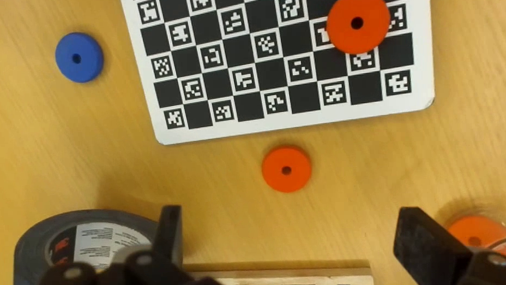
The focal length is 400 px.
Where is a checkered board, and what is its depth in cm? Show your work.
Location: (246, 70)
Edges: (135, 55), (431, 40)
Size in pixels = √((431 − 135)² + (55 − 40)²) = 296 px
Actual size ≈ 20.2 cm
Depth = focal length × actual size / size in pixels = 400 × 20.2 / 296 = 27.3 cm
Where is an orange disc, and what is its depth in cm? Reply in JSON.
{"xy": [359, 13], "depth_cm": 24.5}
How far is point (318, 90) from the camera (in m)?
0.276
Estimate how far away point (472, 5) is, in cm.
25.5
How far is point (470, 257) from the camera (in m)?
0.123
